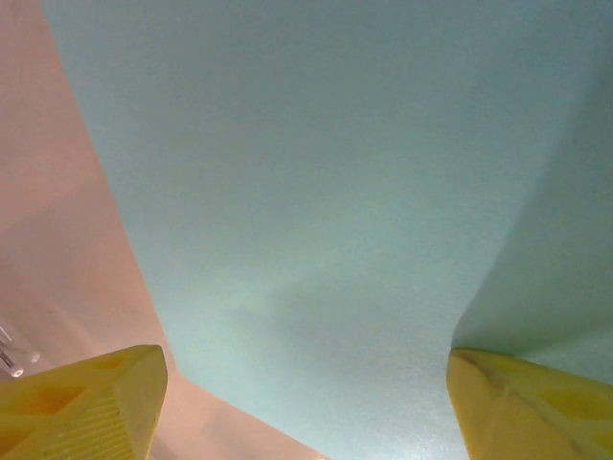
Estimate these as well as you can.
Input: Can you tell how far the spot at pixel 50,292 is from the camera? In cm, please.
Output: approx. 21.5 centimetres
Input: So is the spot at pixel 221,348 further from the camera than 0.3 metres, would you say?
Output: no
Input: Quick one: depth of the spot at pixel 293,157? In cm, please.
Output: approx. 7.7 centimetres
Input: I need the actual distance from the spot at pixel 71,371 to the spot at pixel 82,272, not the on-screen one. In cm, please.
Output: approx. 11.0 centimetres
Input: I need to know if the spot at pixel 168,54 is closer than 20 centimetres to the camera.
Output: yes
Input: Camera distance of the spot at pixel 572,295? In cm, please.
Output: approx. 6.6 centimetres
